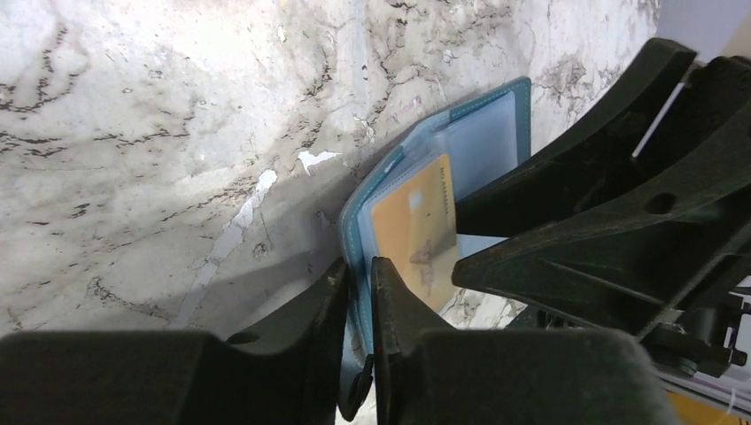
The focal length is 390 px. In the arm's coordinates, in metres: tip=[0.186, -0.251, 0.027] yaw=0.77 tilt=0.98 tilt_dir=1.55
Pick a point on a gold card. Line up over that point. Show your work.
Gold card: at (413, 216)
Where the gripper would land: (327, 253)
Error right in the image ≈ 0.032 m
Error up in the image ≈ 0.013 m
Image right, in the arm's axes = (cos(yaw), sin(yaw)) = (cos(0.77), sin(0.77)) = (0.718, 0.696)
Image up, in the arm's axes = (-sin(yaw), cos(yaw)) = (-0.696, 0.718)
Move = error right × image right + error up × image up = 0.032 × (0.718, 0.696) + 0.013 × (-0.696, 0.718) = (0.014, 0.032) m
New position = tip + move = (0.186, -0.251) + (0.014, 0.032) = (0.200, -0.219) m
Distance to move = √(0.014² + 0.032²) = 0.035 m
Lined up to begin with (within 0.02 m)? 0.035 ≥ 0.02, so no
